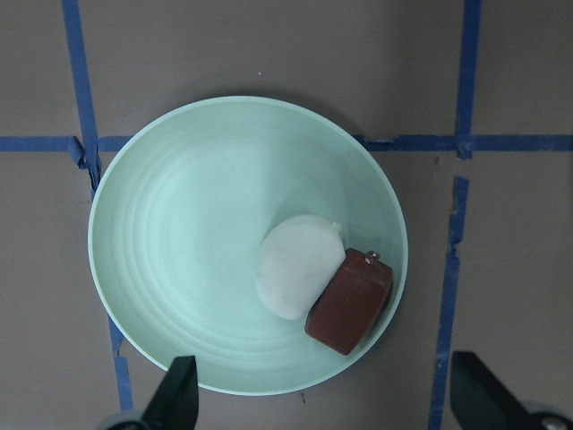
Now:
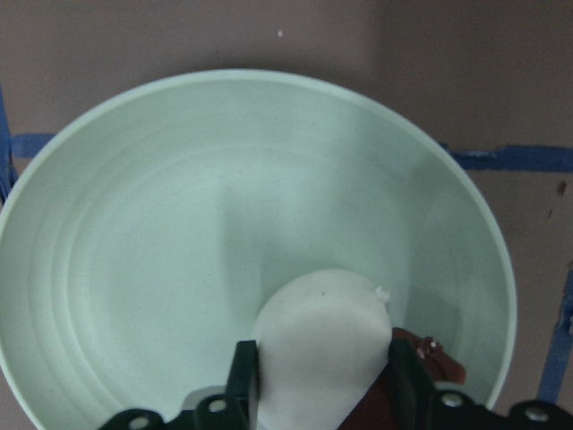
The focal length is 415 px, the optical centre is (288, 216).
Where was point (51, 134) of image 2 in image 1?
[123, 136]
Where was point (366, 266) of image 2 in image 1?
[320, 214]
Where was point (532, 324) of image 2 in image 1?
[430, 251]
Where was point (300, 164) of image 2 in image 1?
[275, 150]
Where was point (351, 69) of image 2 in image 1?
[303, 92]
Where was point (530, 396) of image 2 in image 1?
[438, 303]
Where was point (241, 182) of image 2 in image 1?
[239, 162]
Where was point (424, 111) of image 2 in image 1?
[349, 116]
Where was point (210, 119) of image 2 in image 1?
[220, 124]
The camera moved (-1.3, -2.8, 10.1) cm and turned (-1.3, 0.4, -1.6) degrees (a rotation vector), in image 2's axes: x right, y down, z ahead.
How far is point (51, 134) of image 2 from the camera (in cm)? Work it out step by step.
Same point in image 1: (123, 136)
Lens distortion: small
Without the rotation = (123, 136) rotated by (1.3, -0.4, 1.6) degrees = (121, 121)
Parallax in x = 121 − 51 = 70 px
Pixels from centre = 121 − 288 = -167 px
Depth = (focal length × move right − pixels from centre × move ahead) ÷ parallax = (415 × (-1.3) − (-167) × 10.1) ÷ 70 = (-539.5 − (-1686.7)) ÷ 70 = 1147.2 ÷ 70 = 16.4 cm
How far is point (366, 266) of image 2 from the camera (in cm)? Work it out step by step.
Same point in image 1: (320, 214)
Lens distortion: small
Without the rotation = (320, 214) rotated by (1.3, -0.4, 1.6) degrees = (317, 205)
Parallax in y = 205 − 266 = -61 px
Pixels from centre = 205 − 216 = -11 px
Depth = (focal length × move down − pixels from centre × move ahead) ÷ parallax = (415 × (-2.8) − (-11) × 10.1) ÷ (-61) = (-1162 − (-111.1)) ÷ (-61) = -1050.9 ÷ (-61) = 17.2 cm
